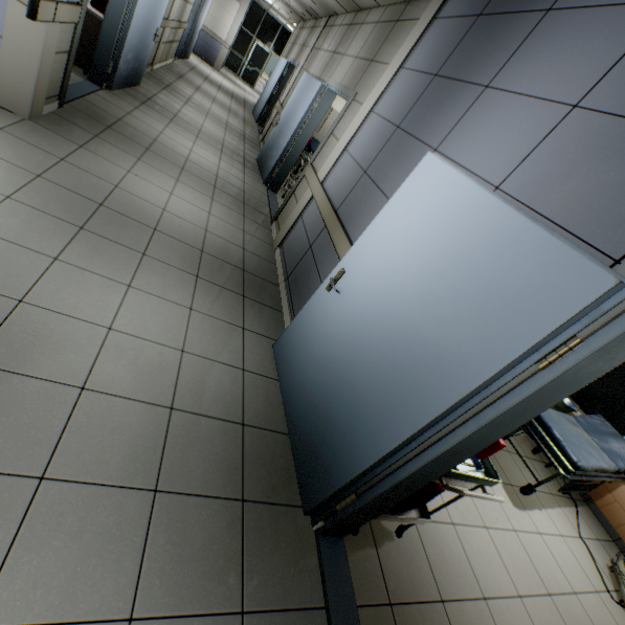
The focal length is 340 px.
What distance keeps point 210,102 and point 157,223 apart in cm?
789

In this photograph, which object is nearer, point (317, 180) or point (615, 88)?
point (615, 88)

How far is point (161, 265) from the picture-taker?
307cm

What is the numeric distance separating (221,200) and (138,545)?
437cm

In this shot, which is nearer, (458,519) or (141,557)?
(141,557)

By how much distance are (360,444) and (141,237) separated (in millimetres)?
2720

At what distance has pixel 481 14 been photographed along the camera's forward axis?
2684 millimetres

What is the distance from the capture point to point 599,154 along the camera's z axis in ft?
4.94

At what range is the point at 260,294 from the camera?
146 inches

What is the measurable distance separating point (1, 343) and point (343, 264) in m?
2.15

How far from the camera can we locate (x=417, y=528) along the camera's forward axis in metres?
2.64

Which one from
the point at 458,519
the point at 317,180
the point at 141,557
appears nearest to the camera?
the point at 141,557

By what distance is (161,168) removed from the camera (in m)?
4.51

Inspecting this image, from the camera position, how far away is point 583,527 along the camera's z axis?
14.2 feet

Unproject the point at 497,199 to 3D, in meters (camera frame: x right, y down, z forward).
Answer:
(0.93, -0.57, 1.68)

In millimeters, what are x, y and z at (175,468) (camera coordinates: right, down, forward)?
(-768, 873, 1888)

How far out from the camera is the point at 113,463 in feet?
5.67

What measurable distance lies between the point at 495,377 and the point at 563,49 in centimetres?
192

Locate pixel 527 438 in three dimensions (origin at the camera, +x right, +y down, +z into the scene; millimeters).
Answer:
(3418, 1999, 5371)

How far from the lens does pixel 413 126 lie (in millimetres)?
2925

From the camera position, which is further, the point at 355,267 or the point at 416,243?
the point at 355,267

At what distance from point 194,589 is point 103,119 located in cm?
539

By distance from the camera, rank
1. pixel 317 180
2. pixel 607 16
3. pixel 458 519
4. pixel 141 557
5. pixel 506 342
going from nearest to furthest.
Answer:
pixel 506 342 < pixel 141 557 < pixel 607 16 < pixel 458 519 < pixel 317 180
